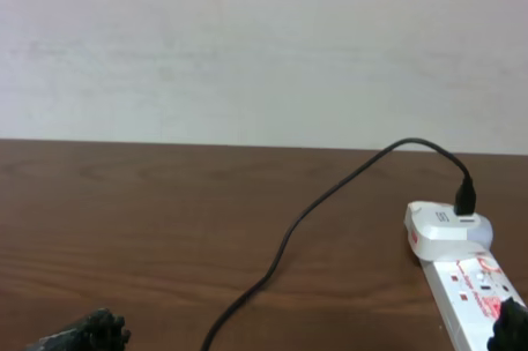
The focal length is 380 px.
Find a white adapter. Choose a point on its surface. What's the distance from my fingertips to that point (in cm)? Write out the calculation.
Where the fingertips would meet: at (297, 343), depth ≈ 9.5 cm
White adapter: at (448, 237), depth ≈ 32.6 cm
Ahead = object depth - fingertip depth = 32.6 - 9.5 = 23.1 cm
Right of the fingertips ≈ 13.2 cm
Down from the fingertips ≈ -0.8 cm
Distance = √(ahead² + right² + down²) = √(23.1² + 13.2² + (-0.8)²) = 26.6 cm
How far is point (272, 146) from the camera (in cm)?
62.4
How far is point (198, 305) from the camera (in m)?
0.32
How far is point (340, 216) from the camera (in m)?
0.45
